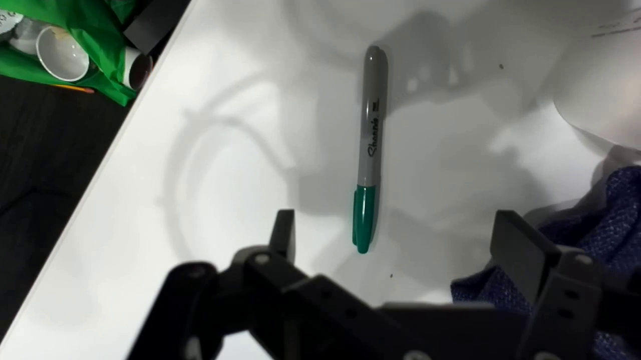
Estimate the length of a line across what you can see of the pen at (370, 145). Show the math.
Real size ≈ 13.4 cm
Opposite edges: (362, 253), (378, 47)
Size in the image = √((378 - 362)² + (253 - 47)²) = 207 px
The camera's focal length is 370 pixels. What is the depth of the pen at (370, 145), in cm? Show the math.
Depth = focal length · real size / size in the image = 370 · 13.4 / 207 = 24.0 cm
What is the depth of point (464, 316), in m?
0.092
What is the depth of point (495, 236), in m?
0.159
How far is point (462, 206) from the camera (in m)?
0.255
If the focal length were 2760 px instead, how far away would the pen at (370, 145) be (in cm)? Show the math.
Depth = focal length · real size / size in the image = 2760 · 13.4 / 207 = 178.7 cm
